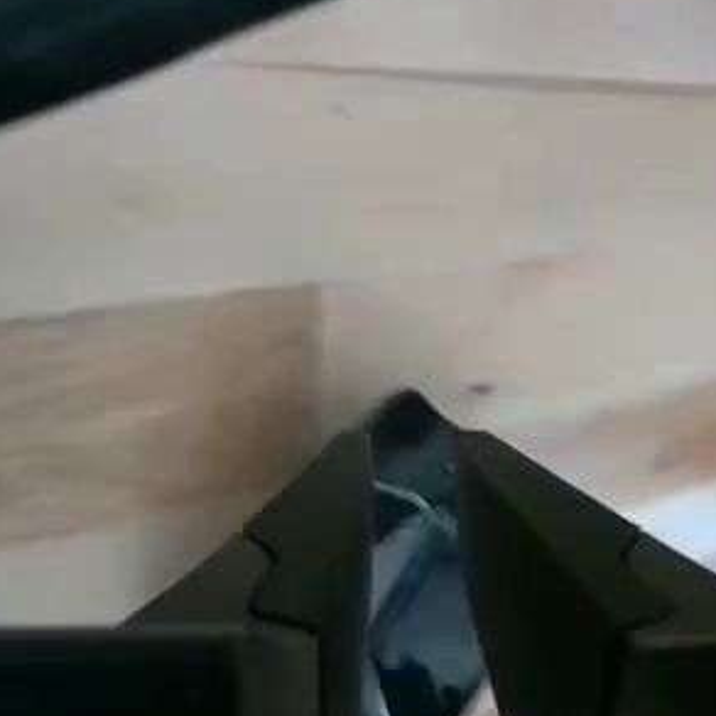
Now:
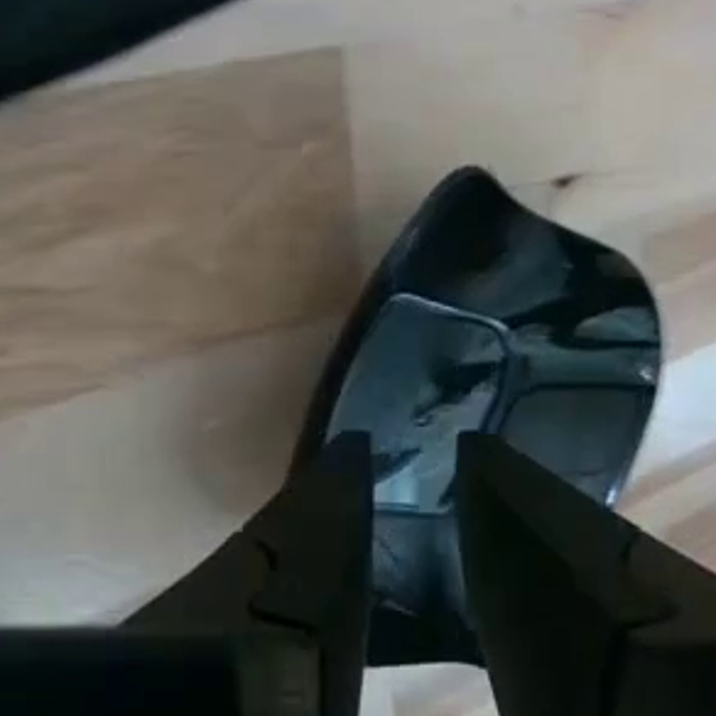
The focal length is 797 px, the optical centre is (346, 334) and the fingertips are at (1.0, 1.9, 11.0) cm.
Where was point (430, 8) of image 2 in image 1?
[391, 258]
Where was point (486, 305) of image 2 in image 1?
[413, 479]
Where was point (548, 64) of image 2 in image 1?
[480, 303]
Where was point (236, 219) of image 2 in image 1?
[225, 402]
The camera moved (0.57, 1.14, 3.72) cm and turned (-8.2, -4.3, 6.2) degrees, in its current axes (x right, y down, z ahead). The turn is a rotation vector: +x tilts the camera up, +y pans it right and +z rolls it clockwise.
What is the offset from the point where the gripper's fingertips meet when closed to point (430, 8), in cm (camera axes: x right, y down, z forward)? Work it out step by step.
Same point in image 1: (391, 258)
Lens distortion: small
With the camera's turn undone = (391, 258) rotated by (8.2, 4.3, -6.2) degrees = (438, 132)
Shift in y = 132 − 8 = 124 px
Pixels from centre = 132 − 334 = -202 px
Depth = (focal length × move down − pixels from centre × move ahead) ÷ shift = (797 × 1.14 − (-202) × 3.72) ÷ 124 = (908.58 − (-751.44)) ÷ 124 = 1660.02 ÷ 124 = 13.4 cm
Right of the camera = (x − centre x) × depth ÷ focal length = (430 − 346) × 13.4 ÷ 797 = 1.4 cm
Down from the camera = (y − centre y) × depth ÷ focal length = (8 − 334) × 13.4 ÷ 797 = -5.5 cm
From the fingertips = (right, down, depth) − fingertips = (1.4, -5.5, 13.4) − (1.0, 1.9, 11.0) = (0.4, -7.4, 2.4) cm
Between the fingers? no
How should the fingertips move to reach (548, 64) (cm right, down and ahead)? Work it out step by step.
Same point in image 1: (480, 303)
Lens distortion: small
With the camera's turn undone = (480, 303) rotated by (8.2, 4.3, -6.2) degrees = (535, 168)
Shift in y = 168 − 64 = 104 px
Pixels from centre = 168 − 334 = -166 px
Depth = (focal length × move down − pixels from centre × move ahead) ÷ shift = (797 × 1.14 − (-166) × 3.72) ÷ 104 = (908.58 − (-617.52)) ÷ 104 = 1526.1 ÷ 104 = 14.7 cm
Right of the camera = (x − centre x) × depth ÷ focal length = (548 − 346) × 14.7 ÷ 797 = 3.7 cm
Down from the camera = (y − centre y) × depth ÷ focal length = (64 − 334) × 14.7 ÷ 797 = -5.0 cm
From the fingertips = (right, down, depth) − fingertips = (3.7, -5.0, 14.7) − (1.0, 1.9, 11.0) = (2.7, -6.9, 3.7) cm
Between the fingers? no
